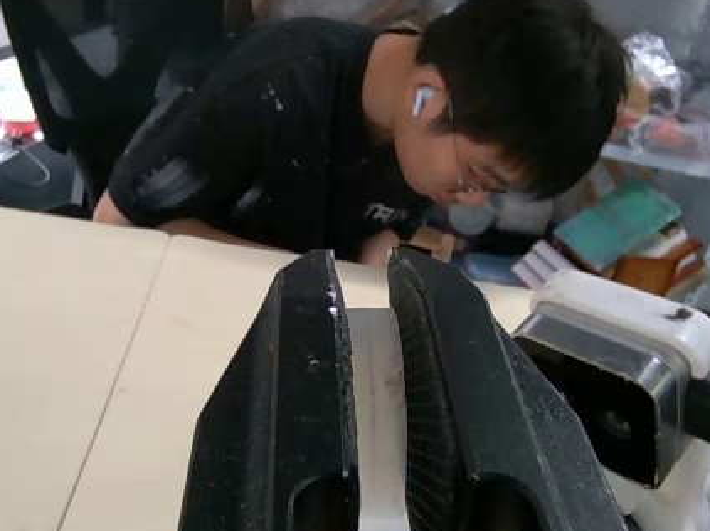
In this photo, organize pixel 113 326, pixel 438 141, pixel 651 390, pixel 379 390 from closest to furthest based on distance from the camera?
pixel 379 390
pixel 651 390
pixel 113 326
pixel 438 141

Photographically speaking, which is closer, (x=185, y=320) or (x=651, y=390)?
(x=651, y=390)

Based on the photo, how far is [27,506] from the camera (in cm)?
35.3

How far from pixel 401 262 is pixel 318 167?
696 mm

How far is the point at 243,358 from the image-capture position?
76 mm

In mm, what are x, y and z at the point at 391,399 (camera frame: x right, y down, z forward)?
(4, 17, 87)

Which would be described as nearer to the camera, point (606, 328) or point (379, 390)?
point (379, 390)

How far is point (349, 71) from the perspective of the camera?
755 millimetres

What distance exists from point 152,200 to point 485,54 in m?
0.408

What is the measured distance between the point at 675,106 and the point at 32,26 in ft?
4.383

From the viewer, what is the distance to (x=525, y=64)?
0.566 metres

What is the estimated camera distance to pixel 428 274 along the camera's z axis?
0.283 feet

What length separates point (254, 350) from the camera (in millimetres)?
76

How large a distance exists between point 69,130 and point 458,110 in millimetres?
635

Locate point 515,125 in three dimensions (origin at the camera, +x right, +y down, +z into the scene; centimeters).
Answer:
(13.8, -12.2, 58.5)

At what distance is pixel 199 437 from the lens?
0.068 m

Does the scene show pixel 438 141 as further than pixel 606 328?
Yes

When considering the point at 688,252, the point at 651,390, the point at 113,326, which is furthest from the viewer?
the point at 688,252

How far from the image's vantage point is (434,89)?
63.2 centimetres

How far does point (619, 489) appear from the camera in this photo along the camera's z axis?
19.6 cm

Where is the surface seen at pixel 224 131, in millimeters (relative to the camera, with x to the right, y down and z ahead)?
(-149, -152, 741)

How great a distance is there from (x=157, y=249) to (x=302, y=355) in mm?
631

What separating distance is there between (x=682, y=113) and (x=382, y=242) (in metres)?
1.060
